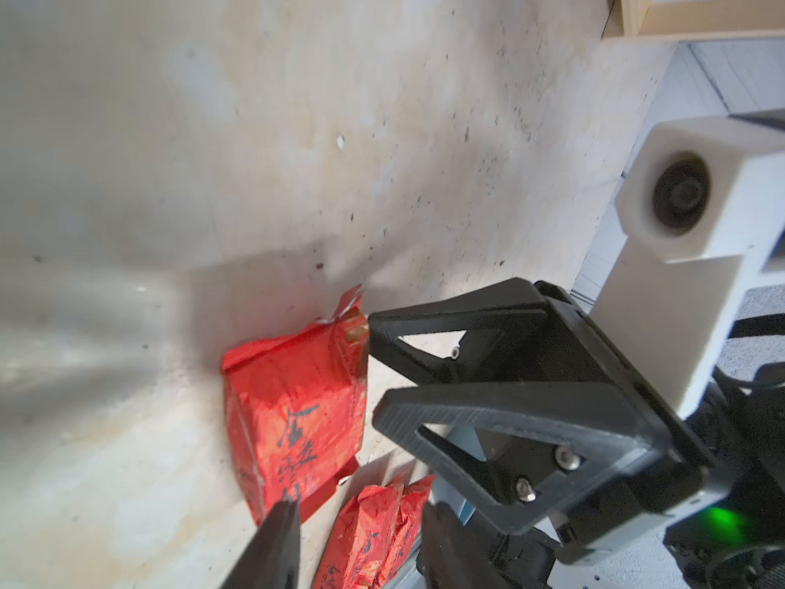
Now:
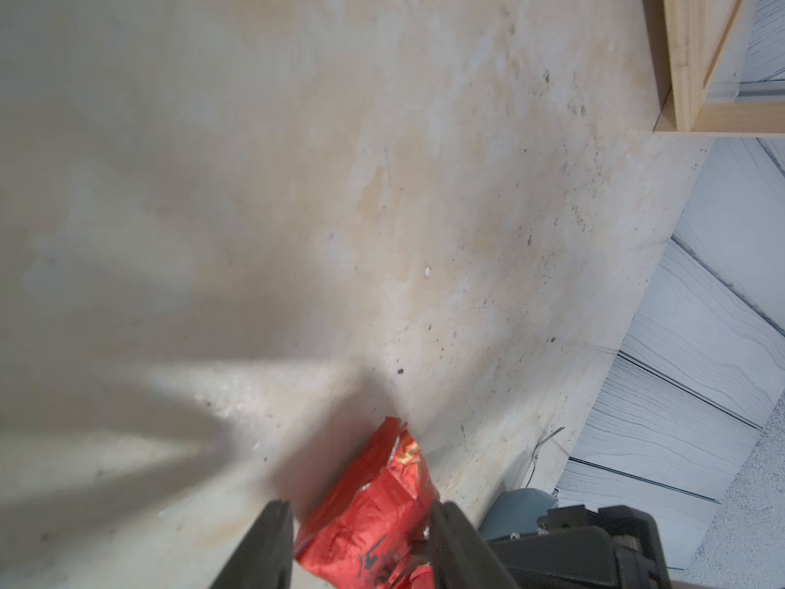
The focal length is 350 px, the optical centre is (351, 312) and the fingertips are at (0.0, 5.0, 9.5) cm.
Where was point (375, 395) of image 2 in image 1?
[289, 289]
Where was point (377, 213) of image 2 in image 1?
[257, 39]
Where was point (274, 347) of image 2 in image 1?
[133, 196]
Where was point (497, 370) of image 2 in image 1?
[440, 286]
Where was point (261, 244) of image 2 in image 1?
[81, 37]
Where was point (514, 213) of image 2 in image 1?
[446, 94]
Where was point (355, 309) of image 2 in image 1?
[243, 170]
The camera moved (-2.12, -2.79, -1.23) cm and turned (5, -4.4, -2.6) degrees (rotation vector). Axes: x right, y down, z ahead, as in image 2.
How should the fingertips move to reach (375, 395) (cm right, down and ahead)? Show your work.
Same point in image 1: (289, 289)
Lens distortion: small, but non-square pixels can throw off triangulation
Depth by eye ≈ 13.7 cm
Right of the camera ≈ 0.9 cm
Down from the camera ≈ 3.0 cm
From the fingertips = (right, down, depth) - fingertips = (0.9, 3.0, 13.7) - (0.0, 5.0, 9.5) = (0.9, -2.0, 4.2) cm
Would closing now pinch that exact spot? no
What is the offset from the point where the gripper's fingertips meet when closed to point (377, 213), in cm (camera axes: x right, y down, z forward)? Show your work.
Same point in image 1: (257, 39)
Lens distortion: small
Without the rotation = (257, 39) rotated by (-5, 4.4, 2.6) degrees = (301, 86)
Parallax in y = 86 - 213 = -127 px
Pixels from centre = 86 - 312 = -226 px
Depth = (focal length * move down - pixels from centre * move ahead) / parallax = (350 * (-2.79) - (-226) * (-1.23)) / (-127) = (-976.5 - 277.98) / (-127) = -1254.48 / (-127) = 9.9 cm
Right of the camera ≈ 0.7 cm
Down from the camera ≈ -2.6 cm
From the fingertips = (right, down, depth) - fingertips = (0.7, -2.6, 9.9) - (0.0, 5.0, 9.5) = (0.7, -7.6, 0.4) cm
Would closing now pinch that exact spot? no
